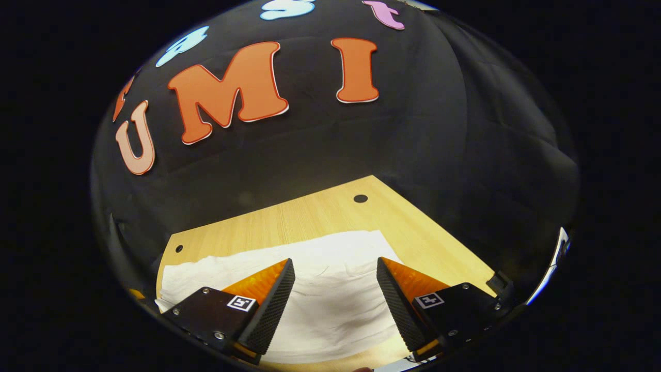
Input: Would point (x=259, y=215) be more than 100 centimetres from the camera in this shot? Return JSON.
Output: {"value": false}
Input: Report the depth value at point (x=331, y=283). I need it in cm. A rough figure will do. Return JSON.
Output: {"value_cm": 33}
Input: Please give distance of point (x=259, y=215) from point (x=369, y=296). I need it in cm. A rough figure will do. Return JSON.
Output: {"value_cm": 51}
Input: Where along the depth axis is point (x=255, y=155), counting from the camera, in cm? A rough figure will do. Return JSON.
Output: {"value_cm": 49}
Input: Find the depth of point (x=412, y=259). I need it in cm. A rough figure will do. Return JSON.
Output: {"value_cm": 36}
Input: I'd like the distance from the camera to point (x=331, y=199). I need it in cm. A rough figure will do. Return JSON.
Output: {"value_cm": 65}
